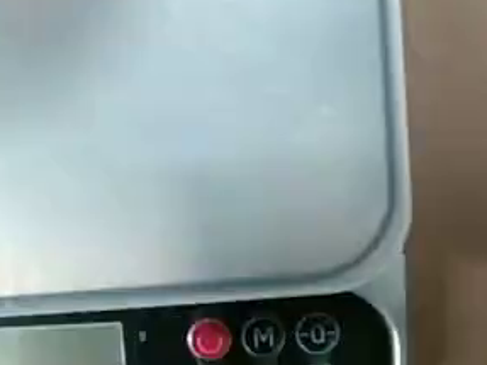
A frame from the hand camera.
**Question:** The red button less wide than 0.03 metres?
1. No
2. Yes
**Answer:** 2.

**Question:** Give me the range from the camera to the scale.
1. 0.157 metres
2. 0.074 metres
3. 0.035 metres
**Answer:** 1.

